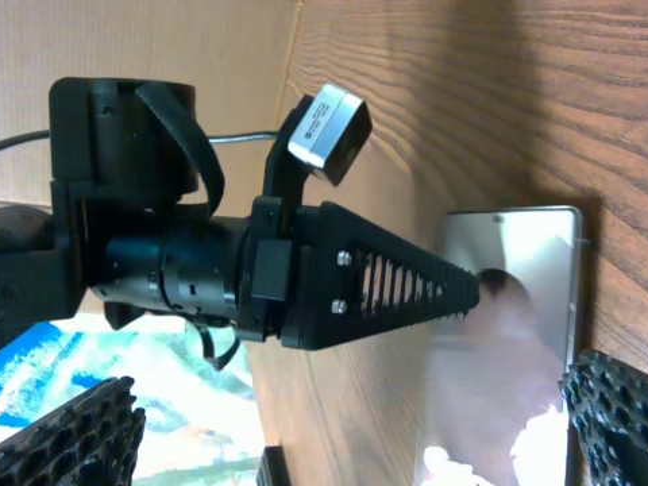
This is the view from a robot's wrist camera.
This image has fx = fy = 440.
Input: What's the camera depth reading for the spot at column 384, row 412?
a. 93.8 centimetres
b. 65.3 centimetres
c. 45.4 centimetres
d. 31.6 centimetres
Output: d
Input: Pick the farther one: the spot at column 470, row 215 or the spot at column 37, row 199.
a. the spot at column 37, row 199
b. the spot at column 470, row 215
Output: a
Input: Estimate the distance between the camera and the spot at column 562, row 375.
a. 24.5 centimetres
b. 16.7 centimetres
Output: b
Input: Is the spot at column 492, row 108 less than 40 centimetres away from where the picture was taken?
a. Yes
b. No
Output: a
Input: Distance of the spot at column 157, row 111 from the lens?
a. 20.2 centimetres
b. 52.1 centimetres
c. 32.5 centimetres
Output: a
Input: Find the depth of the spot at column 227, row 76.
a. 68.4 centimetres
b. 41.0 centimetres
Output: a
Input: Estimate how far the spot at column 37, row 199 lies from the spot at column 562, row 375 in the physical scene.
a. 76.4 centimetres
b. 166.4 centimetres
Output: a
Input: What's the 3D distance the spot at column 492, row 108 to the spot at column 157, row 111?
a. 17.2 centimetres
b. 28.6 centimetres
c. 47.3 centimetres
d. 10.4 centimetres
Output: a
